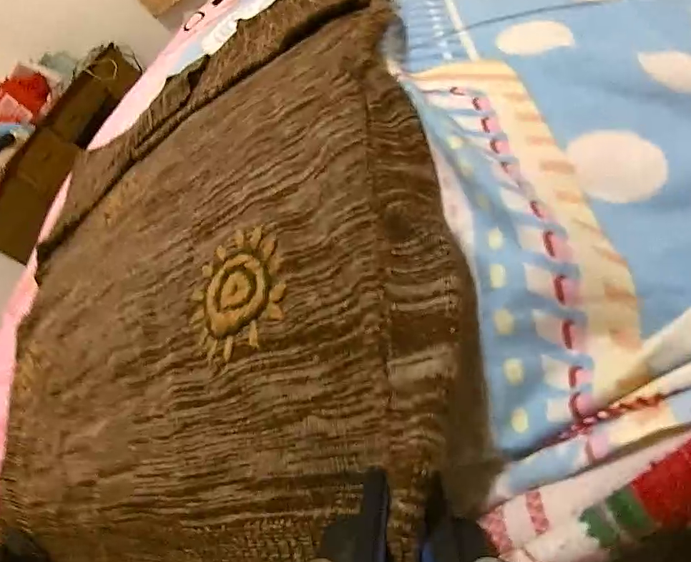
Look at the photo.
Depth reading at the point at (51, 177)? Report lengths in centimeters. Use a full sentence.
The point at (51, 177) is at a depth of 144.2 cm.
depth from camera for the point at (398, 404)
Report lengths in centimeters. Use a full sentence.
The distance from the camera to the point at (398, 404) comes out to 10.1 cm.
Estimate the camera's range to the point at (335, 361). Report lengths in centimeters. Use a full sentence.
The camera sees the point at (335, 361) at a depth of 12.3 cm.
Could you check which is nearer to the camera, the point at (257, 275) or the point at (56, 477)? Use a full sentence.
Looking at the point at (257, 275) and the point at (56, 477), the camera sits closer to the point at (257, 275).
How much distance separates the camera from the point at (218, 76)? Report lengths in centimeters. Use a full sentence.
The point at (218, 76) has a depth from the camera of 29.7 cm.
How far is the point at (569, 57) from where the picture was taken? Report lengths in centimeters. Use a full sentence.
The estimated depth of the point at (569, 57) from the camera is 11.5 cm.
